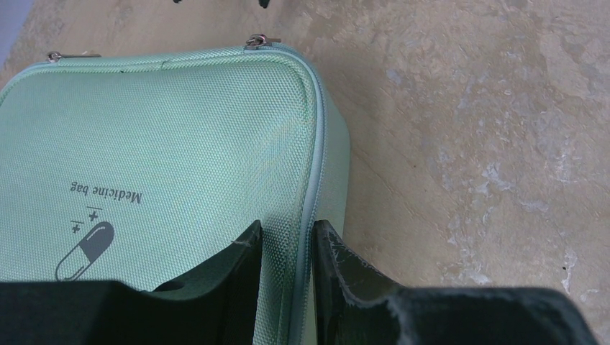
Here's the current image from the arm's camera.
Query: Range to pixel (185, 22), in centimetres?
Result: 31.3
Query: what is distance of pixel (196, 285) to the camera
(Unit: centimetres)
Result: 7.5
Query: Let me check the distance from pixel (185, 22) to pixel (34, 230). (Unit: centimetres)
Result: 23.2
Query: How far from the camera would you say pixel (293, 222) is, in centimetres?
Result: 13.5
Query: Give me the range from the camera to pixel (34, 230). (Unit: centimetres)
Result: 18.3
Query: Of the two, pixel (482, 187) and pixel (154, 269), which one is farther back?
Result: pixel (482, 187)
